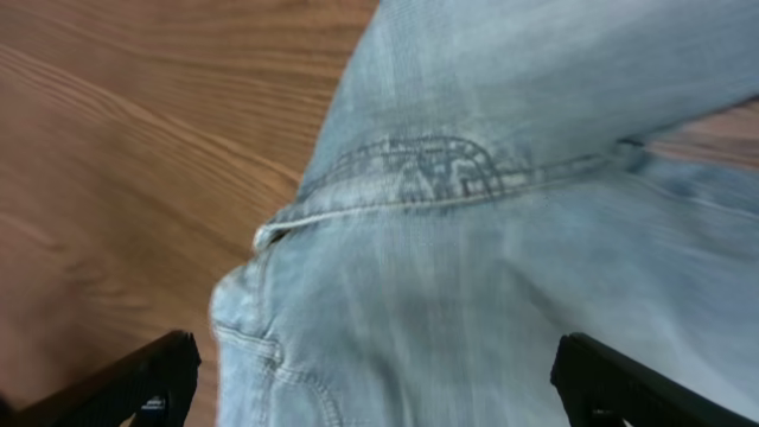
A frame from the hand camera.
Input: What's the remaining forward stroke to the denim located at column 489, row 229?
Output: approximately 9.3 cm
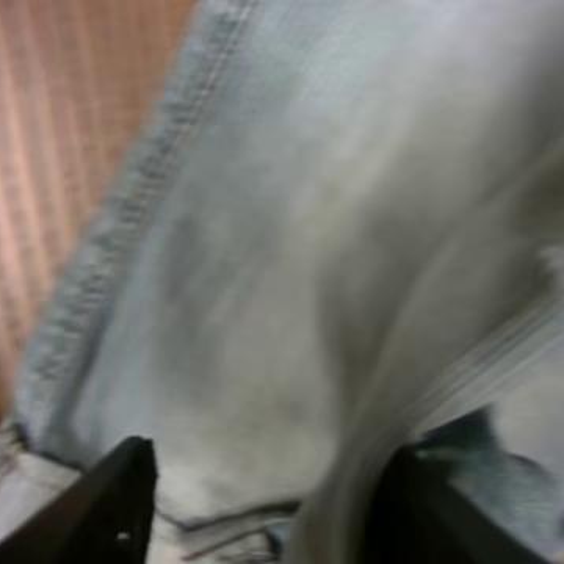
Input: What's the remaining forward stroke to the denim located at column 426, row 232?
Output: approximately 8.6 cm
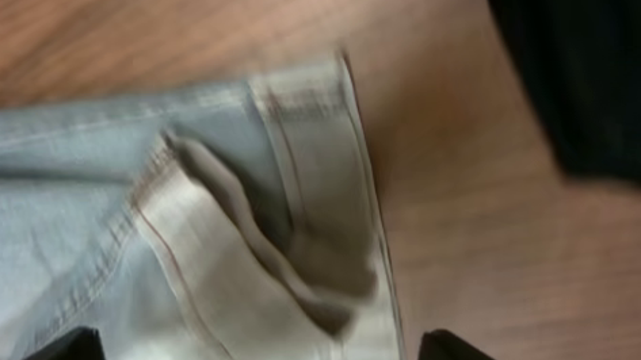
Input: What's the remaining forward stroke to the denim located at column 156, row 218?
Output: approximately 10.7 cm
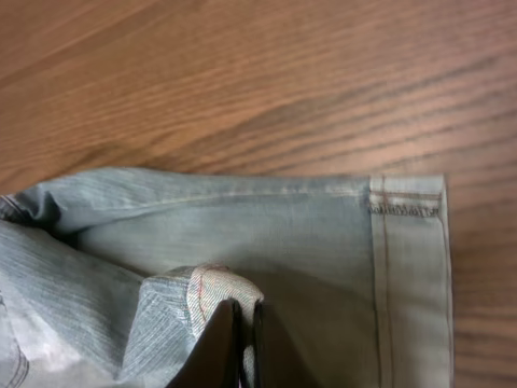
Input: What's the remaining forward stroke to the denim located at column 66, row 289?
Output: approximately 10.9 cm
